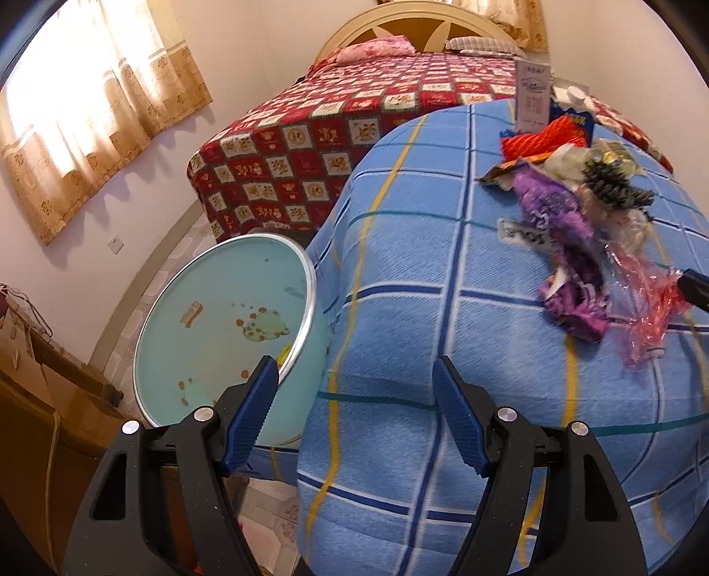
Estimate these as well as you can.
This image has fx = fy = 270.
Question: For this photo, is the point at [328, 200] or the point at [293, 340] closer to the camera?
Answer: point at [293, 340]

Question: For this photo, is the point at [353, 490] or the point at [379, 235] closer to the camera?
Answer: point at [353, 490]

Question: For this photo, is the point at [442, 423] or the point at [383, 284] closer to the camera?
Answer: point at [442, 423]

